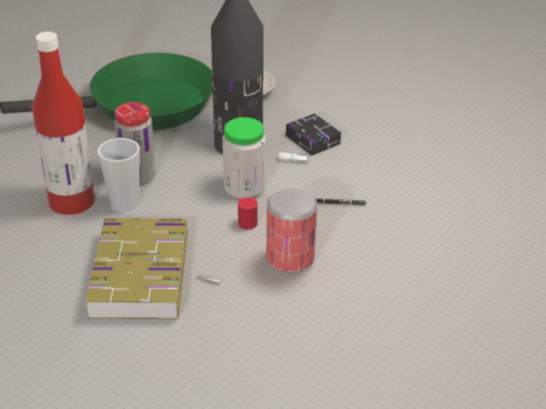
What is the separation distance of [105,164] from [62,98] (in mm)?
124

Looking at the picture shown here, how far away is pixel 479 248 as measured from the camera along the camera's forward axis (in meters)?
1.401

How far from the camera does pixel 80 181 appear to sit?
142.3 cm

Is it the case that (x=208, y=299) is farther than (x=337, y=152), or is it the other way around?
(x=337, y=152)

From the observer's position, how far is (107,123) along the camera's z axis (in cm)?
167.1

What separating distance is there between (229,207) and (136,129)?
0.198 meters

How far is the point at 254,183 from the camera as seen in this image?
1.473 meters

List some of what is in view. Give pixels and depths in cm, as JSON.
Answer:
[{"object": "bottle", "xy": [61, 135], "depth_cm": 135.9}, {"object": "cylinder", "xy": [247, 213], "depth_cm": 140.9}]

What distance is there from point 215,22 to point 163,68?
0.360 m

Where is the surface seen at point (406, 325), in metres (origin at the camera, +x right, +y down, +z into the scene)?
(0.189, 0.172, 1.265)

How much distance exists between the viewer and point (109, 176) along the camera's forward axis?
1.412 m

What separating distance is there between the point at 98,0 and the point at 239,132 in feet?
2.722

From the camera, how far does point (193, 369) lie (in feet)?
3.922

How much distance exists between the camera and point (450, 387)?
117.7 centimetres

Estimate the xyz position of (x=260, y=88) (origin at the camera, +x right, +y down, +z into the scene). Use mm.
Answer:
(-21, -199, 1528)

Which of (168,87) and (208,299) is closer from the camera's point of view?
(208,299)

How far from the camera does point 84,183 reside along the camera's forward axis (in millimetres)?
1432

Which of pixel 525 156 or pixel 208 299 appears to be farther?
pixel 525 156
